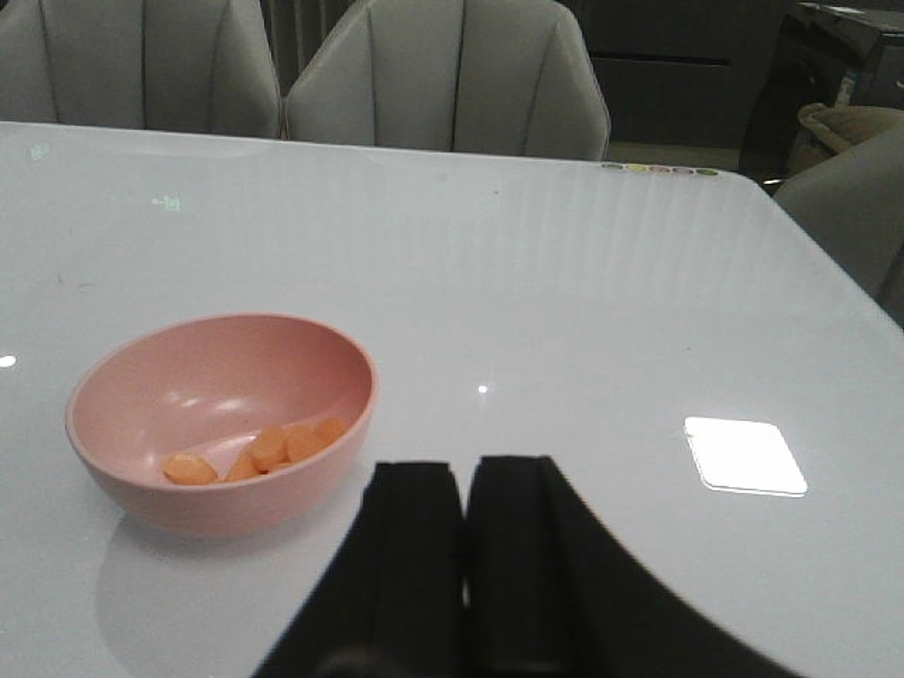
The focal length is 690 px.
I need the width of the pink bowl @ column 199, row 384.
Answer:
122 millimetres
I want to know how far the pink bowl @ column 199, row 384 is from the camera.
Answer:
371 millimetres
